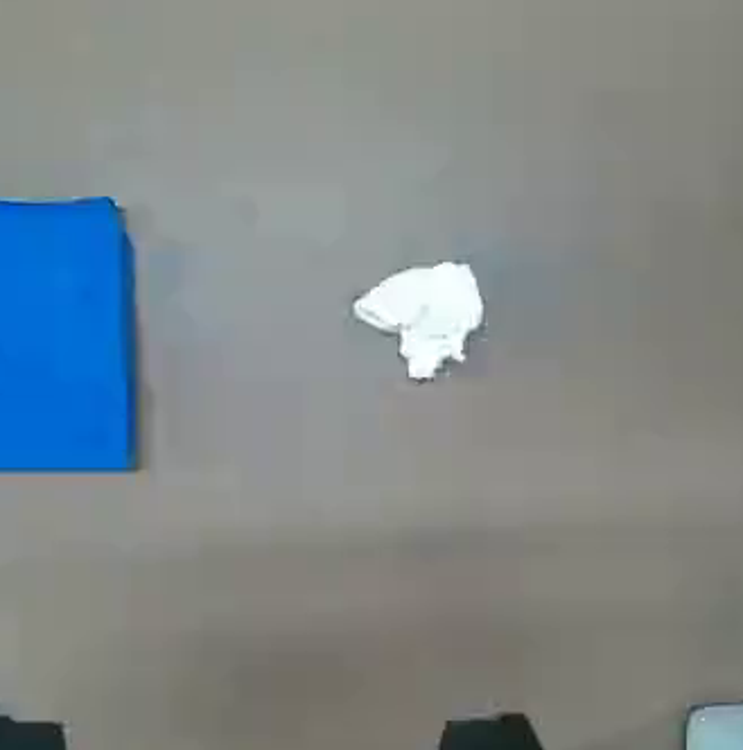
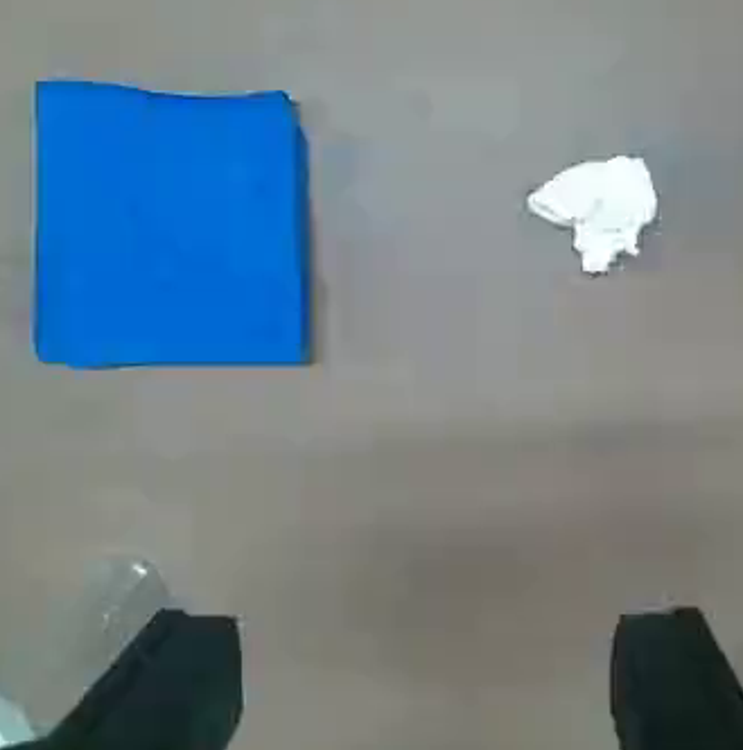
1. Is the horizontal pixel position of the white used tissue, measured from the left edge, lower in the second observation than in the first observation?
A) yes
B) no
B)
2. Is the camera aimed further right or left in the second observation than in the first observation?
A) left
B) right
A)
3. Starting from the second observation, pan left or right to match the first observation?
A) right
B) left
A)
